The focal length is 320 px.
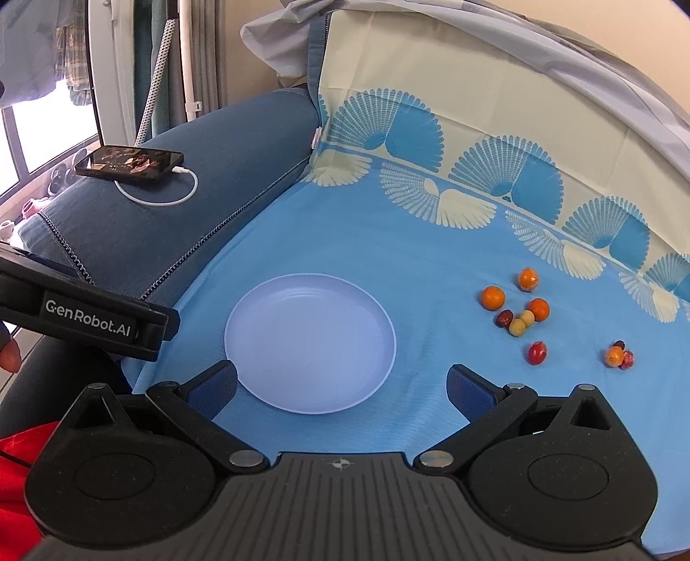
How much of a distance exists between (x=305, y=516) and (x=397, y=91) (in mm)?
732

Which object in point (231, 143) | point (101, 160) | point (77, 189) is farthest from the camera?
point (231, 143)

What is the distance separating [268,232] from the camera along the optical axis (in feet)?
1.688

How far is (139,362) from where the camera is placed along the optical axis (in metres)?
0.319

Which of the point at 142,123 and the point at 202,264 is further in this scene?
the point at 142,123

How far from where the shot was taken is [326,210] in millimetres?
590

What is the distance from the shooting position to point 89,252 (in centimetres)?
26.8

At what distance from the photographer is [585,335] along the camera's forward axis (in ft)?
1.410

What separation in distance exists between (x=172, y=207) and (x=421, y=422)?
0.389 meters

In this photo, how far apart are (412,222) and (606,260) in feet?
1.672

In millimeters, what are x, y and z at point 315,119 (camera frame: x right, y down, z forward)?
(-62, -385, 655)

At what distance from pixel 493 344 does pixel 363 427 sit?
0.221 meters

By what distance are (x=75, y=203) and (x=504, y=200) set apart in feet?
2.571

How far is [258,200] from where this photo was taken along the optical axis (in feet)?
1.807

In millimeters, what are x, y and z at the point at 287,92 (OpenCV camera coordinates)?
(-131, -468, 658)

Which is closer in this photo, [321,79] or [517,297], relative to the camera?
[517,297]

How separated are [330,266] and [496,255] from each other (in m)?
0.311

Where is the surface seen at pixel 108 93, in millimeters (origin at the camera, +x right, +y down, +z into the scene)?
(-782, -657, 711)

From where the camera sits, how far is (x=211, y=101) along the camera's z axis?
881mm

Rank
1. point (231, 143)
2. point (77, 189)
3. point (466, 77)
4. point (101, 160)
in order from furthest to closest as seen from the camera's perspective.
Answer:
1. point (466, 77)
2. point (231, 143)
3. point (101, 160)
4. point (77, 189)

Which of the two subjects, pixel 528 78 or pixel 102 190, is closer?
pixel 102 190

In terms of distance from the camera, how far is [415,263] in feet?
1.687

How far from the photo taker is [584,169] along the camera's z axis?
1.733ft
